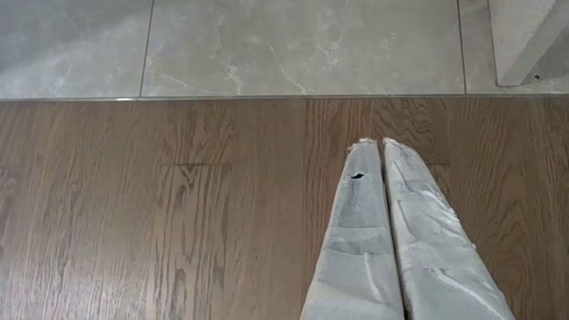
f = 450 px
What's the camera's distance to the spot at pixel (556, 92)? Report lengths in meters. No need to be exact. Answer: 0.79 meters
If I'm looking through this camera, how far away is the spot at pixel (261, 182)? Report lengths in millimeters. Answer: 812 millimeters
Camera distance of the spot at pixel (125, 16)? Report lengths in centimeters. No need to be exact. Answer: 96 centimeters
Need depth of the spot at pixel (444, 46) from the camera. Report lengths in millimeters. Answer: 848 millimeters
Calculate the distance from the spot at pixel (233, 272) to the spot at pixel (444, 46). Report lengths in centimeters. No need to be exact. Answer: 57 centimeters
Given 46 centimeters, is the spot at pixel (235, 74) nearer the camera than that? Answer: No
